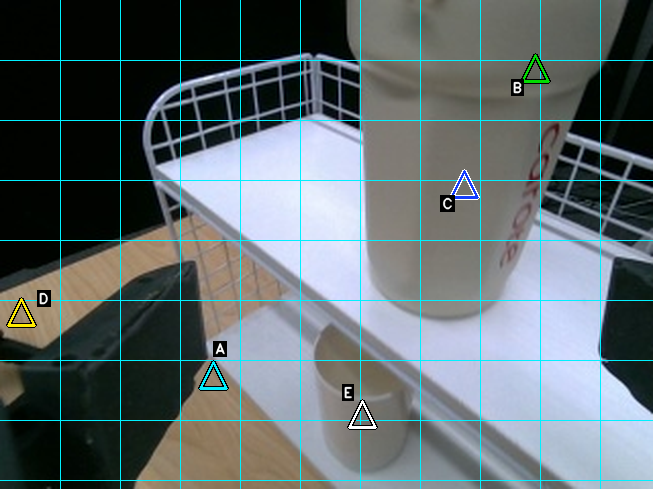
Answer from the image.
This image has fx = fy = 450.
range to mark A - 42 centimetres.
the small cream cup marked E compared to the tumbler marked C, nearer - The tumbler.
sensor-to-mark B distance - 12 centimetres.
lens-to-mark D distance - 50 centimetres.
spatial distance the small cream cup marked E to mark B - 22 centimetres.
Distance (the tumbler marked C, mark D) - 52 centimetres.
